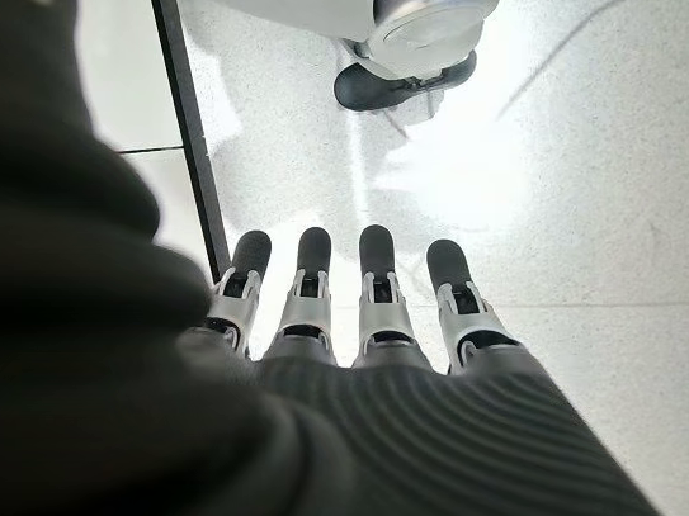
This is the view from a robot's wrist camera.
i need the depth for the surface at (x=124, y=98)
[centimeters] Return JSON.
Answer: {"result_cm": 41.5}
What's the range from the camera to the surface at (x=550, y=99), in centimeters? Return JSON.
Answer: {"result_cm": 51.4}
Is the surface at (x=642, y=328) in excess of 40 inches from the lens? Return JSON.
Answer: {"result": false}
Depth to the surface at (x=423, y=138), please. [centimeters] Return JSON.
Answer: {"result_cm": 55.8}
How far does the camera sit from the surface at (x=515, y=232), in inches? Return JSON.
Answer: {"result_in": 22.7}
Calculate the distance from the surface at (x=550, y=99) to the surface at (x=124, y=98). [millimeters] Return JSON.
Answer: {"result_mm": 535}
